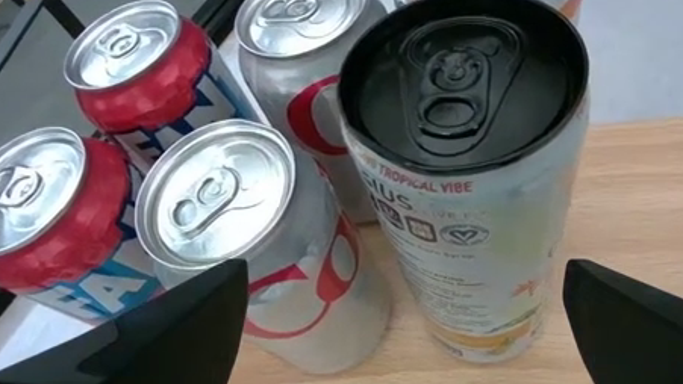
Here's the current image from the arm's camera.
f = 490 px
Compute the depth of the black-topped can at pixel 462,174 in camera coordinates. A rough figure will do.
4 in

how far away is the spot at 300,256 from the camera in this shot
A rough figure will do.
6 in

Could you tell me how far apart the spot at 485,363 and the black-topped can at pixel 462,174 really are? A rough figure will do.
6 in

